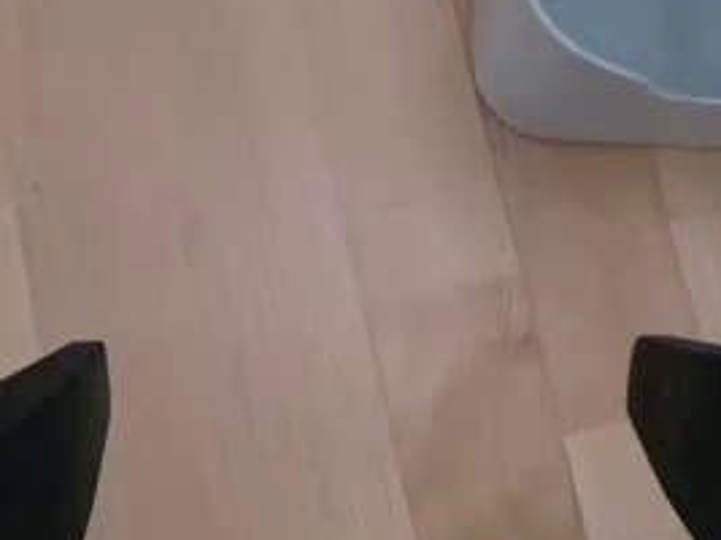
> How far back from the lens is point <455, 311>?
Approximately 25.9cm.
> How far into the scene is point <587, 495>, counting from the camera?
25.7cm, roughly.
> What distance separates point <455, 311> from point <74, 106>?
Straight line: 12.8cm.
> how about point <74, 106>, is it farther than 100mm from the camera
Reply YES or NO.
YES
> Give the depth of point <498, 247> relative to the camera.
Maybe 26.2cm.
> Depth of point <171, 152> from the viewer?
About 25.6cm.
